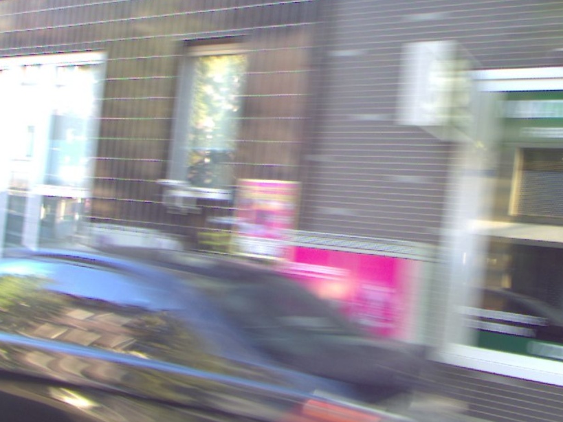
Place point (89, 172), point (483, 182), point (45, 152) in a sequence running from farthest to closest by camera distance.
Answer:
point (45, 152), point (89, 172), point (483, 182)

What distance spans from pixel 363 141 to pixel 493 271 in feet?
6.07

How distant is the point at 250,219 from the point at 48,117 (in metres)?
3.92

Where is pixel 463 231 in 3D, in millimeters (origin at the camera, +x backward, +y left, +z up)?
(-6326, -1719, -191)

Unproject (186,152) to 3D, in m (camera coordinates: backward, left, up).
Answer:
(-8.76, 1.19, 0.70)

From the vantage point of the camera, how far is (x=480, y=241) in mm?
6443

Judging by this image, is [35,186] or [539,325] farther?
[539,325]

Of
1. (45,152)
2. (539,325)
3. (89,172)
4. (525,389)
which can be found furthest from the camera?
(539,325)

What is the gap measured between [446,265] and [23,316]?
410 cm

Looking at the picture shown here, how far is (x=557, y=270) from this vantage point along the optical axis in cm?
1704

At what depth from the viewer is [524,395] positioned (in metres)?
5.83

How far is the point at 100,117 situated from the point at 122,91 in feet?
1.62

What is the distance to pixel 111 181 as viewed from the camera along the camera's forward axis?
9005 mm

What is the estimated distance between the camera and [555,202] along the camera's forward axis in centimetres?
1312

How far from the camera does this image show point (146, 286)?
322 cm

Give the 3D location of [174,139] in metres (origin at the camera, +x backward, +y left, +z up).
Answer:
(-8.68, 1.32, 0.85)

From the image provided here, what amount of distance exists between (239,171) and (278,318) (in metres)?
4.38

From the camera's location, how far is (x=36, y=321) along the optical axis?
3445mm

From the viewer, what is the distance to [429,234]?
21.4 ft

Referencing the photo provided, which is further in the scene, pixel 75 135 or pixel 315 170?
pixel 75 135

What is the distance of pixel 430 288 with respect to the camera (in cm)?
634

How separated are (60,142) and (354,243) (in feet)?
17.4

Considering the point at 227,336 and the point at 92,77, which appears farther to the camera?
the point at 92,77
